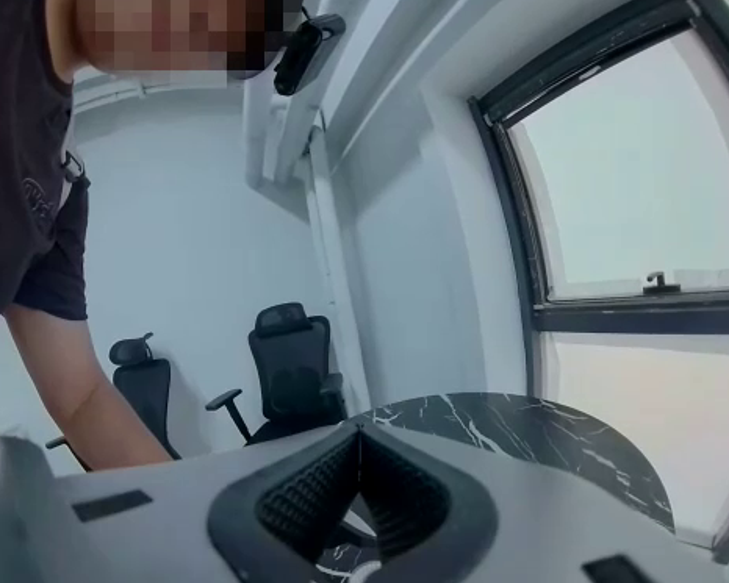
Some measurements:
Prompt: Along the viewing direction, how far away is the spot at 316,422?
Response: 108.7 cm

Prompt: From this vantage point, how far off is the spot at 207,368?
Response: 119.4 cm

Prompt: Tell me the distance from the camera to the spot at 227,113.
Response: 136.8 cm

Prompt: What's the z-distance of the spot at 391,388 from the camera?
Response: 123.0 cm

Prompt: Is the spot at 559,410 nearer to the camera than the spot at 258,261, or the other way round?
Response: The spot at 559,410

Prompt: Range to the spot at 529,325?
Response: 73.8 cm

